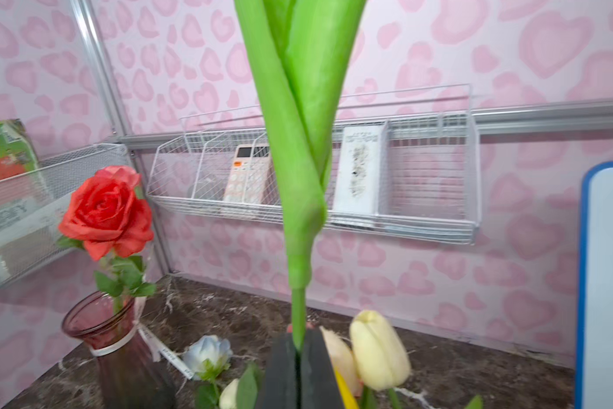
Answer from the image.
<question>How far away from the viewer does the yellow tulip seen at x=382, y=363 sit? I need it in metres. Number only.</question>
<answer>0.195</answer>
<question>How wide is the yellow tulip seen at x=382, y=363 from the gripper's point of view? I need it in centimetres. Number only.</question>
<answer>3.3</answer>
